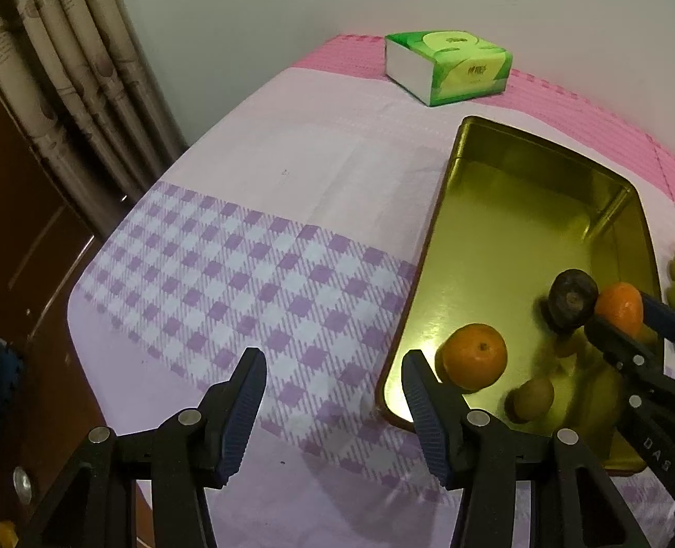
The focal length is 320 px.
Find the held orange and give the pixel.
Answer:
(620,310)

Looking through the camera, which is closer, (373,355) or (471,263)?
(373,355)

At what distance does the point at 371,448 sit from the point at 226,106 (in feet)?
2.821

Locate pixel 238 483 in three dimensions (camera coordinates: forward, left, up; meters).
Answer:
(0.151, 0.057, -0.122)

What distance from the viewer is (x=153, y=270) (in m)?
0.227

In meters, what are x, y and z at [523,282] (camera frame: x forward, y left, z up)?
(0.198, -0.131, -0.006)

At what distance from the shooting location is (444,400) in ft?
0.276

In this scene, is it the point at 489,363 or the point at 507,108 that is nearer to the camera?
the point at 489,363

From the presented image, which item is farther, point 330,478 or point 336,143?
point 336,143

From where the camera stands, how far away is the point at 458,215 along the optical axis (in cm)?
22.9

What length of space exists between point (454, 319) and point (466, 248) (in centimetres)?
5.5

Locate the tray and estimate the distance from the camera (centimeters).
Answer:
(502, 135), 22.2 centimeters

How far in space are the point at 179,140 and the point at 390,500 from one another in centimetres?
115.7

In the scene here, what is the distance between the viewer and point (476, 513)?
4.5 centimetres

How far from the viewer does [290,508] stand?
5.63 inches

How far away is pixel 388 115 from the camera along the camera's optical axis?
11.87 inches

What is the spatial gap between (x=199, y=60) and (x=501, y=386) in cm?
88.3

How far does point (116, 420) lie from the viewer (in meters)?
0.168

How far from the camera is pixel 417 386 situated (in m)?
0.096
